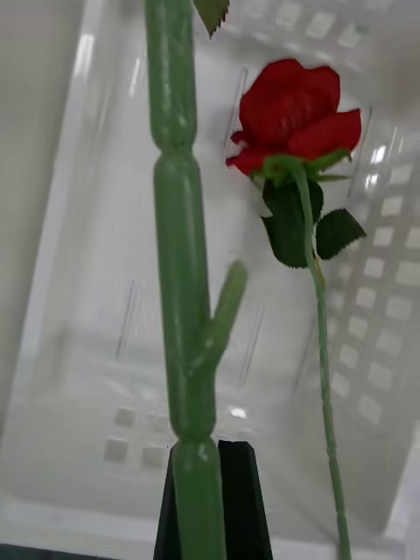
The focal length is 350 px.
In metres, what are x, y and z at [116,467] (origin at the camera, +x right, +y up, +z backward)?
(-0.059, -0.124, -0.227)

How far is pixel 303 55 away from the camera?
269 mm

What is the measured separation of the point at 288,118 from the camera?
0.681ft

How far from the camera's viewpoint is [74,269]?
0.913 ft

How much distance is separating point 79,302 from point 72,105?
14.6cm

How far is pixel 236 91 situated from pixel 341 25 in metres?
0.08

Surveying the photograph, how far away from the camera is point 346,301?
295 mm

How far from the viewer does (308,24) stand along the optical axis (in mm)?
245

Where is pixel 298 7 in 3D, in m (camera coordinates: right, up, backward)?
(0.064, 0.188, -0.234)

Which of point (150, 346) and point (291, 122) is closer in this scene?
point (291, 122)

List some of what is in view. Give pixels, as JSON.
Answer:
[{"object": "thick green stem", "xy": [180, 262]}]

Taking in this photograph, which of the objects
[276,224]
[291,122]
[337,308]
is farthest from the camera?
[337,308]

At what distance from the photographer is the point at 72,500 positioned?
0.20 m

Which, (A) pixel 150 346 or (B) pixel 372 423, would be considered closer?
(B) pixel 372 423

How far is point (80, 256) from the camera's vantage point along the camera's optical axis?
27.8 cm

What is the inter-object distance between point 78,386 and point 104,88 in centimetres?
24.0

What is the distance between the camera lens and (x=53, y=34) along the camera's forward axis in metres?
0.26

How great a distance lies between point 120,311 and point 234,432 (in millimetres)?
143
